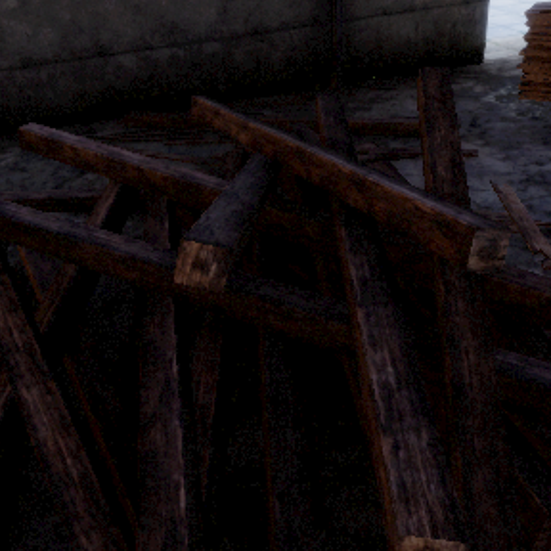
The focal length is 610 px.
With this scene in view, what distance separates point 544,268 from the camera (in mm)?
6172

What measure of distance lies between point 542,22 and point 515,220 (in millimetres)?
2060

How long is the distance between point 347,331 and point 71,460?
174 cm

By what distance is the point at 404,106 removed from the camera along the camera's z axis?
33.5 ft

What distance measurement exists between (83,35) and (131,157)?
17.2 ft

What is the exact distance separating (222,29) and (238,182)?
695cm

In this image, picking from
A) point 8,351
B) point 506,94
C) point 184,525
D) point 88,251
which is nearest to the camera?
point 184,525

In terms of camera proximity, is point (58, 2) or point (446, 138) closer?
point (446, 138)

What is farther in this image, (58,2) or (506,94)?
(506,94)

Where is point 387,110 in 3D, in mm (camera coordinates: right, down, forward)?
(1782, -2756, 10119)

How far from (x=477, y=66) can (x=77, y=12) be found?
24.6 feet

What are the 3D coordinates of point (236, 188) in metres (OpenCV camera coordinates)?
(-0.29, -0.62, 4.20)

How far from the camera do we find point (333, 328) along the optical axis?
3.92m

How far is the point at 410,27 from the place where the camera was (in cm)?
1118

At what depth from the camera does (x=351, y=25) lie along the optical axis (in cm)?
1085

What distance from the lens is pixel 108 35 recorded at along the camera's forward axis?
9.76 m

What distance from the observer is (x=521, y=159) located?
8.26m

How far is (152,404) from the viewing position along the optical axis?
3.51m

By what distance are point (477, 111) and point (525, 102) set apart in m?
0.84

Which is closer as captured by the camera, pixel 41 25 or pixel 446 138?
pixel 446 138

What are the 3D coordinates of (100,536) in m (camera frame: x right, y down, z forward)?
(-0.90, 1.28, 3.21)

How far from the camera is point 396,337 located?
11.4ft

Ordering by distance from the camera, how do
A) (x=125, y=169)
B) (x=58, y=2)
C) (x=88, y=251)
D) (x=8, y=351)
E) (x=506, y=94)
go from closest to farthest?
(x=8, y=351) → (x=88, y=251) → (x=125, y=169) → (x=58, y=2) → (x=506, y=94)
